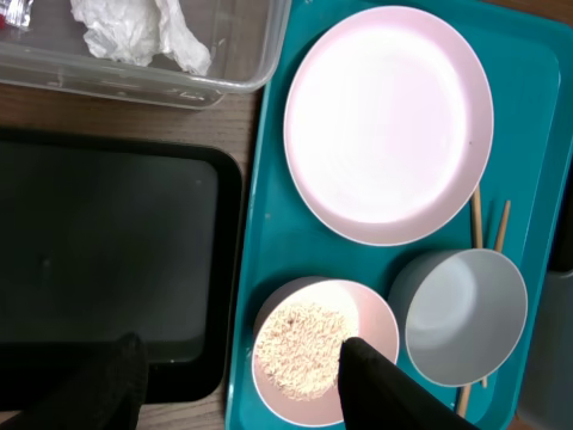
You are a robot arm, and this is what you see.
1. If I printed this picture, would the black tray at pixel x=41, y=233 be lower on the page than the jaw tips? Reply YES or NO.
NO.
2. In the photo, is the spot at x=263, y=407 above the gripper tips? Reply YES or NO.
NO.
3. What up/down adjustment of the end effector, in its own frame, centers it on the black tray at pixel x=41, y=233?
0.062 m down.
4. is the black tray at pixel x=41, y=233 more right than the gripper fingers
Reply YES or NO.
NO.
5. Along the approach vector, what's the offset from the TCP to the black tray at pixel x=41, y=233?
0.175 m forward.
